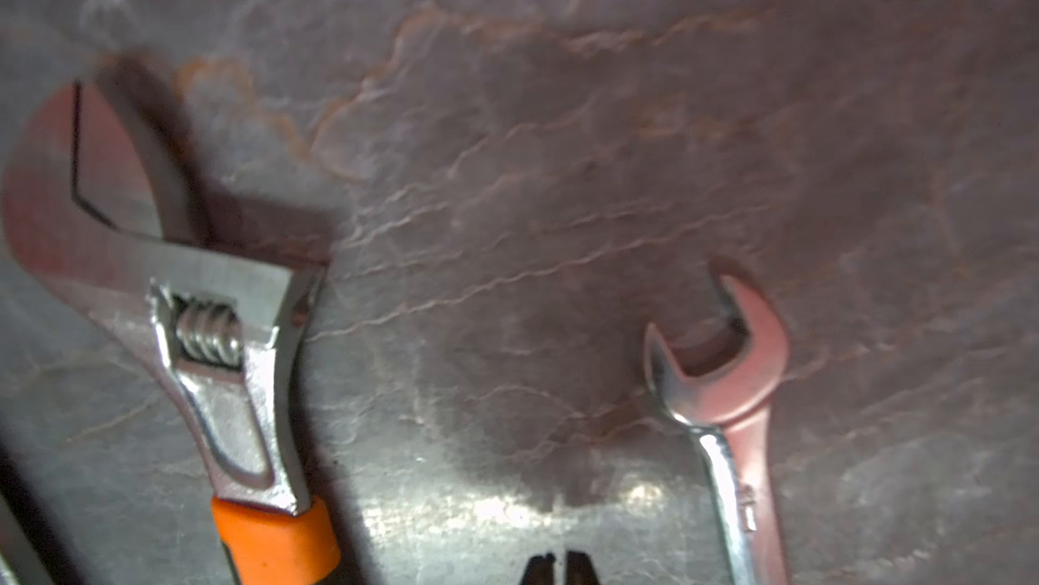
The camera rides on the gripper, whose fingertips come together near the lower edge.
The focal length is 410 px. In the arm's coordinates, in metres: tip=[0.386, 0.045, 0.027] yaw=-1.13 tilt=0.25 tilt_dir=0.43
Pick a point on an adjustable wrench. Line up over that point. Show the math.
Adjustable wrench: pixel (102, 221)
Where the gripper would land: (556, 531)
Offset right in the image: about -0.092 m
Offset up in the image: about 0.074 m
Image right, in the arm's axes = (cos(yaw), sin(yaw)) = (cos(-1.13), sin(-1.13)) = (0.427, -0.904)
Image up, in the arm's axes = (-sin(yaw), cos(yaw)) = (0.904, 0.427)
Move = offset right * image right + offset up * image up = -0.092 * (0.427, -0.904) + 0.074 * (0.904, 0.427) = (0.028, 0.115) m
New position = tip + move = (0.386, 0.045) + (0.028, 0.115) = (0.414, 0.160) m
Distance to move = sqrt(0.028^2 + 0.115^2) = 0.118 m
Lined up already (within 0.02 m)? 0.118 >= 0.02, so no
